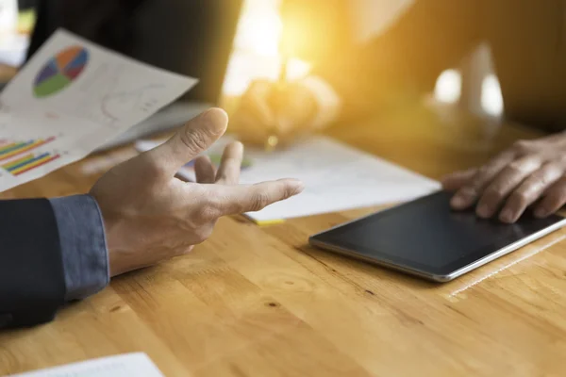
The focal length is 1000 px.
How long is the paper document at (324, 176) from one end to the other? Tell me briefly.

It comes to about 32.4cm.

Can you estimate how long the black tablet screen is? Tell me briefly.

I'd put the black tablet screen at 21.7cm.

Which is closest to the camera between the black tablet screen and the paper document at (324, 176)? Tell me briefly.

The black tablet screen, by the look of it.

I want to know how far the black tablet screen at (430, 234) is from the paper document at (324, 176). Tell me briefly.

I get 20.6cm.

